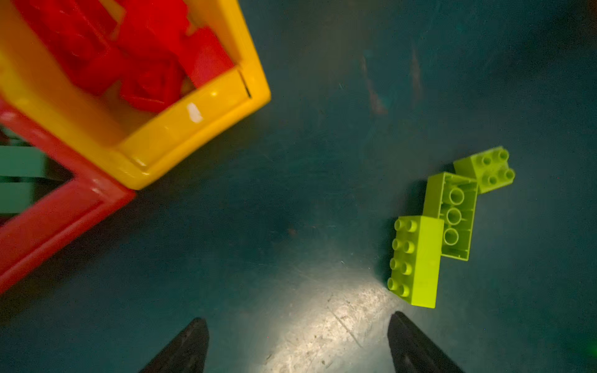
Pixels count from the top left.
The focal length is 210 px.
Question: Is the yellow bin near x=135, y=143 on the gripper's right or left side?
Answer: left

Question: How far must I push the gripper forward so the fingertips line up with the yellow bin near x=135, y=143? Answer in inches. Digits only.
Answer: 3

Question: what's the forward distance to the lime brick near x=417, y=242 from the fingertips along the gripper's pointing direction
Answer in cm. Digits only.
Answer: 7

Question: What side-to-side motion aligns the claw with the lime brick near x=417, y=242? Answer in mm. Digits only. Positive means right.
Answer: +96

